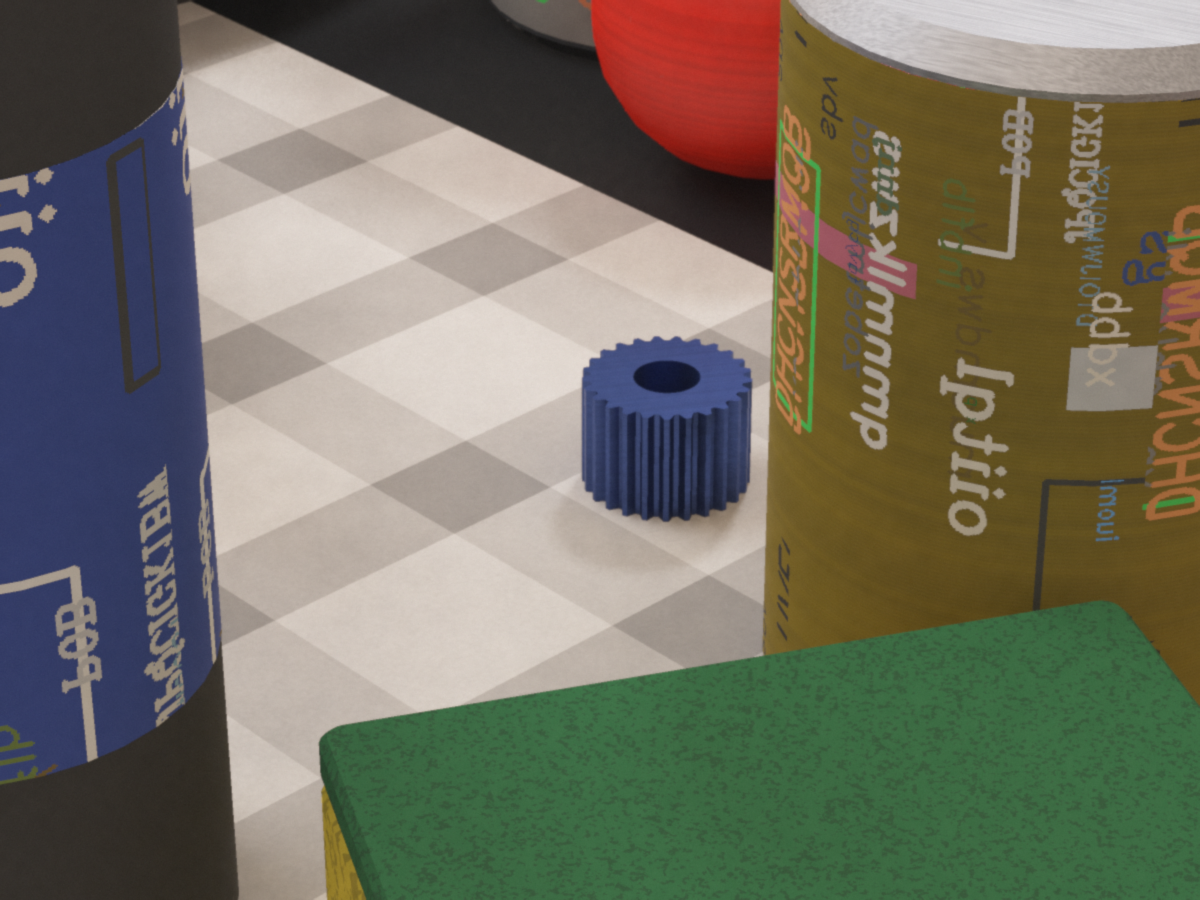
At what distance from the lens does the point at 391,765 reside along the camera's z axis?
1.264ft

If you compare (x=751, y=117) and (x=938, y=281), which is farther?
(x=751, y=117)

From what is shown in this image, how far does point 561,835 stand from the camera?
0.37m

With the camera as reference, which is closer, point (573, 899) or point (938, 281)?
point (573, 899)

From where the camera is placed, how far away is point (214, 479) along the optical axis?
0.52 m

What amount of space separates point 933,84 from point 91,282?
4.03 inches

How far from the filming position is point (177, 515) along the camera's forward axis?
38.6cm

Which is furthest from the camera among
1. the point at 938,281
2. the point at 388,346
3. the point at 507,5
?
the point at 507,5

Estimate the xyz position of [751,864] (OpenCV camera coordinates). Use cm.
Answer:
(1.7, 4.5, 36.9)

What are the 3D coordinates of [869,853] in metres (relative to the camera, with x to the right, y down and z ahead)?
(0.030, 0.044, 0.371)

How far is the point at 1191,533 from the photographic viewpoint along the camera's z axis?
421mm

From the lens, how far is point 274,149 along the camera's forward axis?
622mm

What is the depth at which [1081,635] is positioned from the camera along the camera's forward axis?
16.08 inches

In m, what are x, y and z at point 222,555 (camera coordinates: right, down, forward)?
(-0.056, 0.016, 0.501)

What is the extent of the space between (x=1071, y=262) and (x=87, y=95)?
12.0 cm

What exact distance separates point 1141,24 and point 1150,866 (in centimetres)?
9.9

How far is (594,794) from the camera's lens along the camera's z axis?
381 millimetres

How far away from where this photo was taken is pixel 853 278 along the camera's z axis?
415 mm

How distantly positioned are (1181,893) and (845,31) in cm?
11.0

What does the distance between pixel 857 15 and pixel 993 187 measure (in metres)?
0.03

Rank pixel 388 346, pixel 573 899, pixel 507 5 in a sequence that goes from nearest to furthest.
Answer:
pixel 573 899
pixel 388 346
pixel 507 5

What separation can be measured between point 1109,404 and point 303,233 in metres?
0.22

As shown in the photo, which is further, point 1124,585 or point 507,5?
point 507,5
